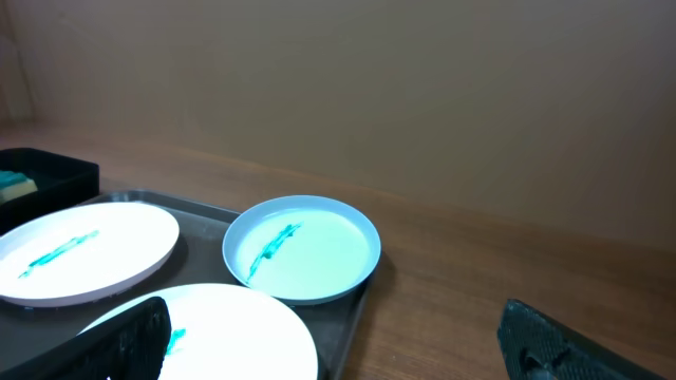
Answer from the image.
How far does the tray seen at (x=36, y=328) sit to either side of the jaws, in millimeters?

261 left

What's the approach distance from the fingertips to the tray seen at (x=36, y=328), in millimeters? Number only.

145

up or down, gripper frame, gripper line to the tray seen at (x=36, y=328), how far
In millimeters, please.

163 down

